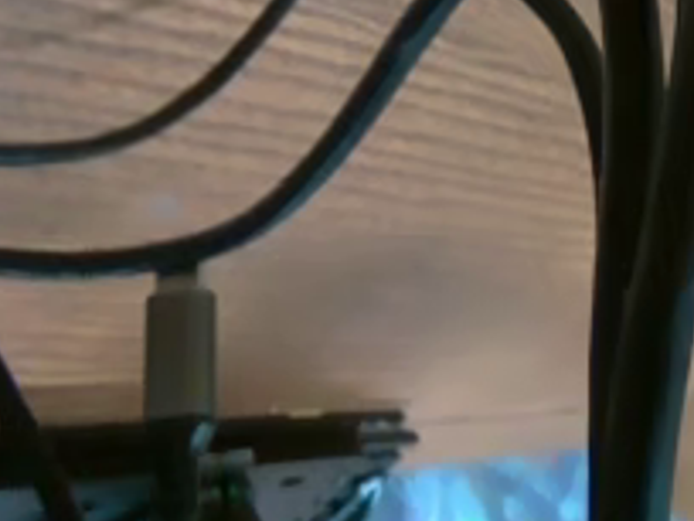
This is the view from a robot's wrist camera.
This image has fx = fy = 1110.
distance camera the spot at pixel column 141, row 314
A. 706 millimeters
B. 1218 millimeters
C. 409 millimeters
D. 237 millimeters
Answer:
C
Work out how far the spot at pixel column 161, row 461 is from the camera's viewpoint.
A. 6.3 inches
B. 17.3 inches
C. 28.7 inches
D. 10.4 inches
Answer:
B
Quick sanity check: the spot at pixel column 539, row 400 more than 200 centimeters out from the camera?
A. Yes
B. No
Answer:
B
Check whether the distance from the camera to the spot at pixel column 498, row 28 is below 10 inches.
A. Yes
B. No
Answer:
B
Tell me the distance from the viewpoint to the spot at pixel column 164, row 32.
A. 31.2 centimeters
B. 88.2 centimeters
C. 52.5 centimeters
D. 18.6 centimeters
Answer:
A
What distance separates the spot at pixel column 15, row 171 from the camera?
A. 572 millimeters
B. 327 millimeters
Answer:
B
